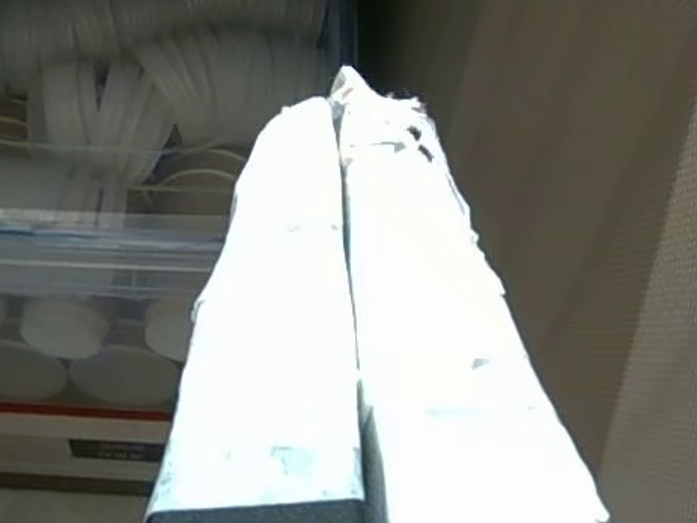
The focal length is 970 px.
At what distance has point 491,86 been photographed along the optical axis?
0.35 meters

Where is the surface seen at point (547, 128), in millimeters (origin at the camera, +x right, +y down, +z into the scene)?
(59, -40, 296)

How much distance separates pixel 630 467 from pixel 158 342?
0.43 metres

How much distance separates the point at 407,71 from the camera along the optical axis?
54.9 cm

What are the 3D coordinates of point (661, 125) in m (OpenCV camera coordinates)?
(0.069, -0.031, 0.222)

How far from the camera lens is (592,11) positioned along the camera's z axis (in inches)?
10.14

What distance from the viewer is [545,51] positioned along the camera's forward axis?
11.69 inches

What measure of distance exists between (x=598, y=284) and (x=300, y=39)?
0.43 metres

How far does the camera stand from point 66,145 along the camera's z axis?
0.59 metres

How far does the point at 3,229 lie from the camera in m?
0.52

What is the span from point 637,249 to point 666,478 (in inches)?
2.07

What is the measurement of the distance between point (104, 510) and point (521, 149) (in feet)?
1.80

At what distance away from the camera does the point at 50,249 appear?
0.52m

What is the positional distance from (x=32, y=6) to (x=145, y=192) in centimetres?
17.0

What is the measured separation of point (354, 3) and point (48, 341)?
0.31 m

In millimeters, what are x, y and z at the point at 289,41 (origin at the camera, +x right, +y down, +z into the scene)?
(-41, -149, 648)

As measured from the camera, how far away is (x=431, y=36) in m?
0.47

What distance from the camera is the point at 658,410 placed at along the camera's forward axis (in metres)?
0.23
